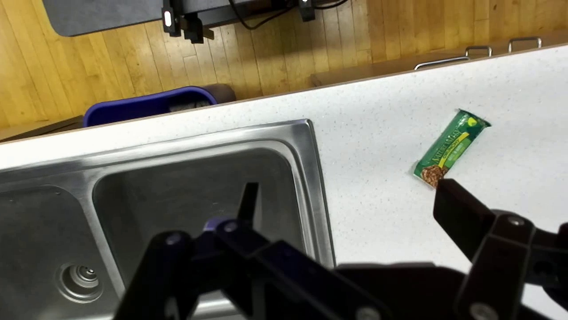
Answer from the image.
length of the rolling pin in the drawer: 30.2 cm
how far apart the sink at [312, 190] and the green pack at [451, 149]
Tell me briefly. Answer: Best guess: 9.2 inches.
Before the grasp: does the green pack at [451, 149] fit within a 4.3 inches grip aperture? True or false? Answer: True.
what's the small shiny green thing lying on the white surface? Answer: it looks like a wrapped snack bar, probably a granola bar.
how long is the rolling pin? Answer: the rolling pin is 30.2 cm long.
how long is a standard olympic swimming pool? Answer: an olympic swimming pool is 50 metres long.
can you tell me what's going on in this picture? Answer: it's a view from above of a white speckled countertop with a metal double sink and a green snack bar on it, a wooden floor with a blue bin behind, and dark gripper parts in the foreground.
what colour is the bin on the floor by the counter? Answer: the bin is dark blue.
